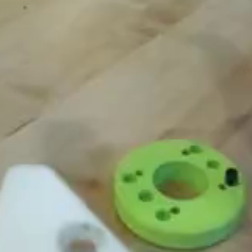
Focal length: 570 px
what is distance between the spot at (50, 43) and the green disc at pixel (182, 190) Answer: Approx. 22.9 cm
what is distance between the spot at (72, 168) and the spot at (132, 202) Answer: Approx. 6.9 cm
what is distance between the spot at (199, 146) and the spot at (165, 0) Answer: Approx. 27.4 cm
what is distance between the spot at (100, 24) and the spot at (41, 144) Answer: Approx. 19.6 cm
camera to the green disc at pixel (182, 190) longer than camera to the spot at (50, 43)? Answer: No
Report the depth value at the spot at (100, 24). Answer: Approx. 58.6 cm
